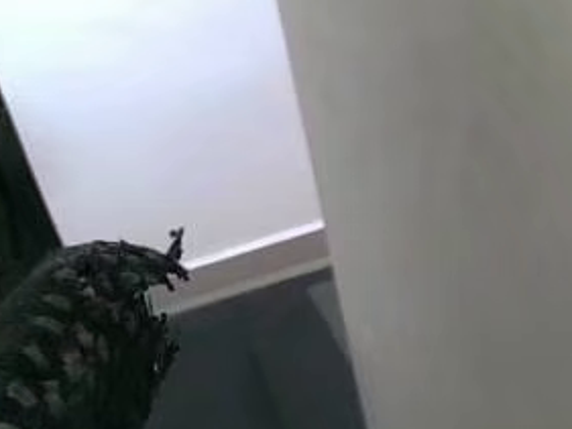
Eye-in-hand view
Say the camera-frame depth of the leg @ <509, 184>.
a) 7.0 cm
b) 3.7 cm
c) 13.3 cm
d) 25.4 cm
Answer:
a)
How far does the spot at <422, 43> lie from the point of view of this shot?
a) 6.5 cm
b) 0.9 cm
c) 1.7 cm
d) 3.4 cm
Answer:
a)
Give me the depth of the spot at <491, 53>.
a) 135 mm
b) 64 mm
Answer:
b)
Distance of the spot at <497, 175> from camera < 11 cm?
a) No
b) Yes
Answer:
b)
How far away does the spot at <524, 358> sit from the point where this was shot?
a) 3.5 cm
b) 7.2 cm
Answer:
b)
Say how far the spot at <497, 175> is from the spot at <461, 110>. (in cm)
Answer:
0.7 cm.
